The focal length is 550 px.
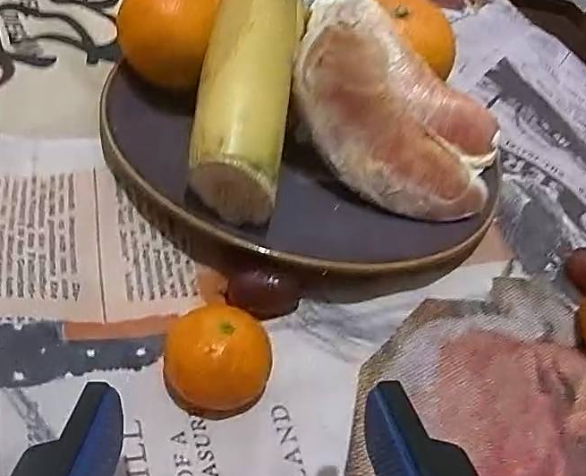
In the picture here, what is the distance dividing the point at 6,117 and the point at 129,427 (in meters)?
0.15

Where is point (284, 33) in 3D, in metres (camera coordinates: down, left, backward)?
(-0.085, 0.003, -0.217)

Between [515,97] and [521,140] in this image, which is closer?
[521,140]

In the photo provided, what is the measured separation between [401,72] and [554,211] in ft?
0.36

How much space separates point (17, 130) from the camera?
0.22 meters

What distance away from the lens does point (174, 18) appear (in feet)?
0.75

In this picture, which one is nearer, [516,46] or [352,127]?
[352,127]

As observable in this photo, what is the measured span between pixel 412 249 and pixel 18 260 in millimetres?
149

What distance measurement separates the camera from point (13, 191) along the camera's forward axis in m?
0.20

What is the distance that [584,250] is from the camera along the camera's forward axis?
0.24 m

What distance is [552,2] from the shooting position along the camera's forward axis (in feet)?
6.71

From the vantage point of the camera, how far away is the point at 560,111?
14.90 inches

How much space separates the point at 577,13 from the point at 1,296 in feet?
8.35

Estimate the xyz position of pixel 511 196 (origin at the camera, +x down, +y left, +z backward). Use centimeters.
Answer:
(-2.2, -11.3, -26.9)

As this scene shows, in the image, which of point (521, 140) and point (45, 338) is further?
point (521, 140)

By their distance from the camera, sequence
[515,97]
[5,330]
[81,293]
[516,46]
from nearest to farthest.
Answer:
[5,330] → [81,293] → [515,97] → [516,46]

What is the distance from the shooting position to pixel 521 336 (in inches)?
8.40

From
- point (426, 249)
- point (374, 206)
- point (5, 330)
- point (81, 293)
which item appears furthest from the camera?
point (374, 206)

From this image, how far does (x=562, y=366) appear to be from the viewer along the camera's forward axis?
20.7cm

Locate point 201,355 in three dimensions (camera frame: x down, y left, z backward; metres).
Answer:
(0.034, 0.027, -0.157)

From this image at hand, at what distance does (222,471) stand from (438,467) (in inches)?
3.35

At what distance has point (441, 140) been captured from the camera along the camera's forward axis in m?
0.23

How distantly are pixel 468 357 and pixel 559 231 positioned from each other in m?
0.11
